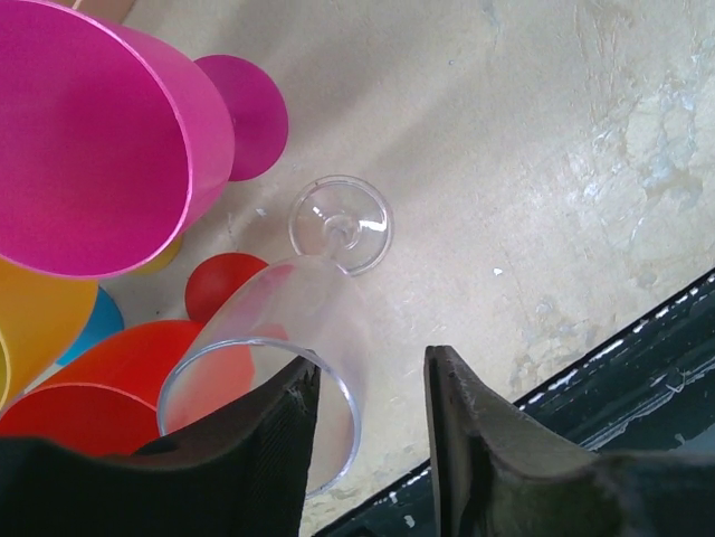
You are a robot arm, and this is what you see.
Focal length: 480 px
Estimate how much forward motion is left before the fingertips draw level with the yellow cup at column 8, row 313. ~21 mm
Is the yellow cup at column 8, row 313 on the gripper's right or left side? left
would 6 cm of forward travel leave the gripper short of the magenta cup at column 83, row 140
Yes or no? yes
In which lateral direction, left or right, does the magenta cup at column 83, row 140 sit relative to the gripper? left
